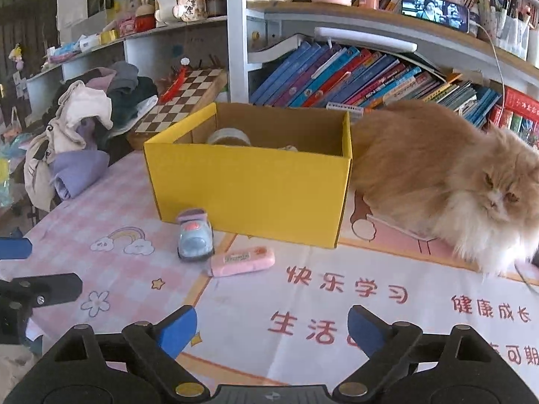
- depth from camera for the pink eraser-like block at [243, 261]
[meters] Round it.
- Approx. 0.29 meters.
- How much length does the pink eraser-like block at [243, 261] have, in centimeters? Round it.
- Approx. 7 centimeters.
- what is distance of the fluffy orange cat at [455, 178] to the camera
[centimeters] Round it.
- Approx. 31 centimeters.
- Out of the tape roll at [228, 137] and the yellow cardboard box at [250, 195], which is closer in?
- The yellow cardboard box.
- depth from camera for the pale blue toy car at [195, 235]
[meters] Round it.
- Approx. 0.29 meters.
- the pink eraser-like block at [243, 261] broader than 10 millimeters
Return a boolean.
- True
